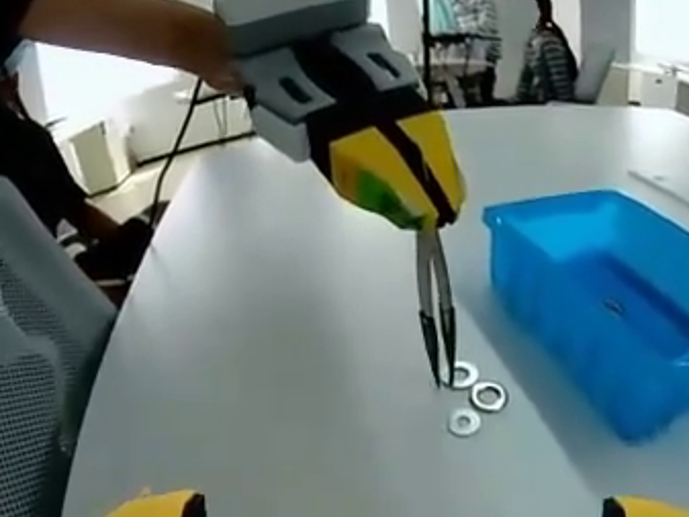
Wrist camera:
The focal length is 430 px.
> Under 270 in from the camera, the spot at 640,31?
Yes.
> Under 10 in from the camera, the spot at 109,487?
Yes.
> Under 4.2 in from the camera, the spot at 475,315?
No.
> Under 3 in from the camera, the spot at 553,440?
No.
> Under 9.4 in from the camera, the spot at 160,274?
No.
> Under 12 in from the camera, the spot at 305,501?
Yes.
